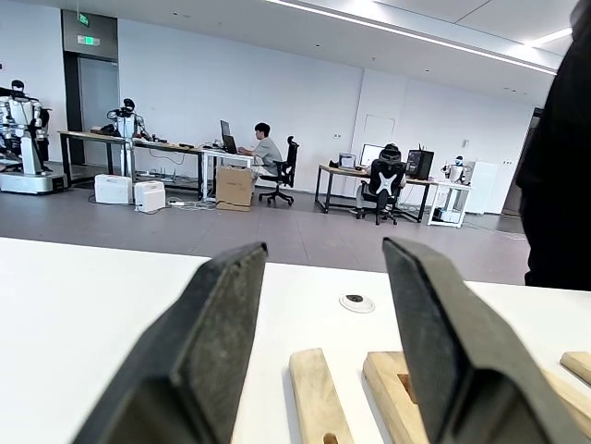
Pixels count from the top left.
camera range gap pixel (51,413) over pixel (243,351) ... 14.7 centimetres
deeper of pixel (302,406) and pixel (287,393) ... pixel (287,393)
pixel (270,421) or pixel (226,376) nearer camera ... pixel (226,376)
depth of pixel (220,357) ... 6.4 centimetres
